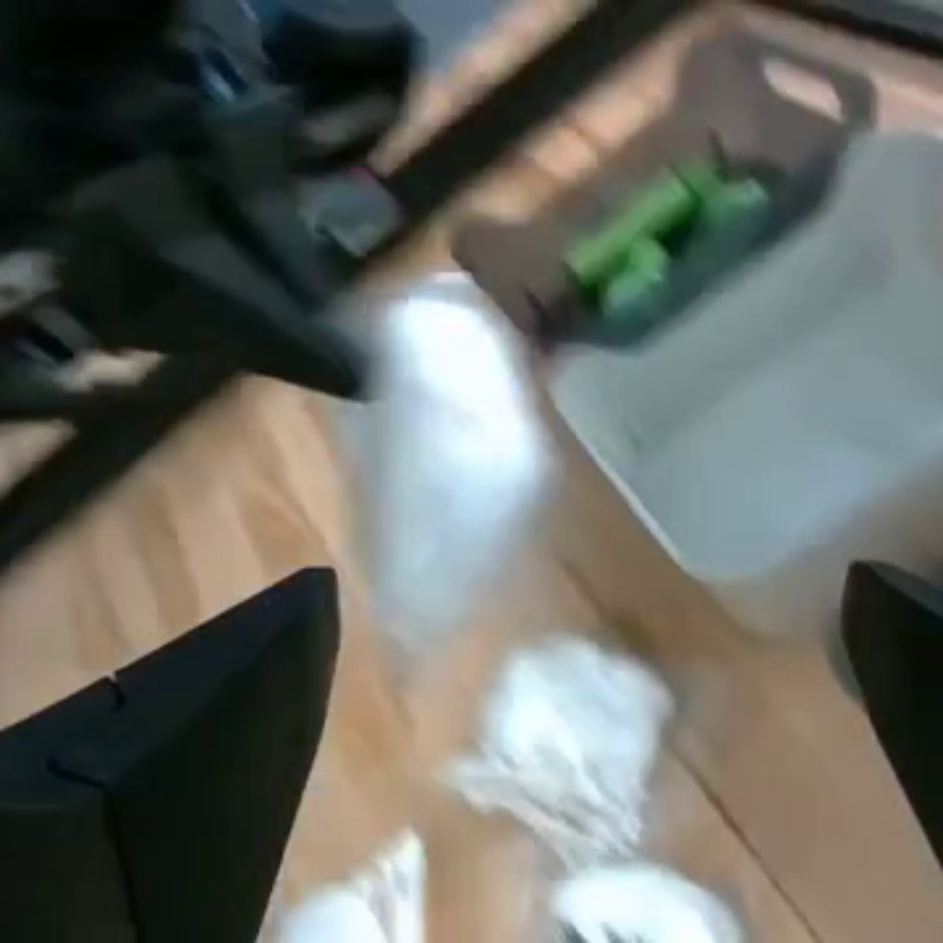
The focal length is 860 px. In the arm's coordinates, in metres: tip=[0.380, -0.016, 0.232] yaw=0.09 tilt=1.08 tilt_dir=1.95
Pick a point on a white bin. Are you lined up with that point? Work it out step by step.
White bin: pixel (829, 417)
Going straight down, the gripper lands at: (913, 915)
Error right in the image: about 0.015 m (measured parallel to the ground, though from here the point appears left of the landing spot)
Error up in the image: about 0.204 m
Image right, in the arm's axes = (cos(yaw), sin(yaw)) = (cos(0.09), sin(0.09)) = (0.996, 0.090)
Image up, in the arm's axes = (-sin(yaw), cos(yaw)) = (-0.090, 0.996)
Move = error right * image right + error up * image up = 0.015 * (0.996, 0.090) + 0.204 * (-0.090, 0.996) = (-0.003, 0.205) m
New position = tip + move = (0.380, -0.016) + (-0.003, 0.205) = (0.377, 0.189) m
Length of the move = sqrt((-0.003)^2 + 0.205^2) = 0.205 m
Lined up (within 0.02 m)? 0.205 >= 0.02, so no
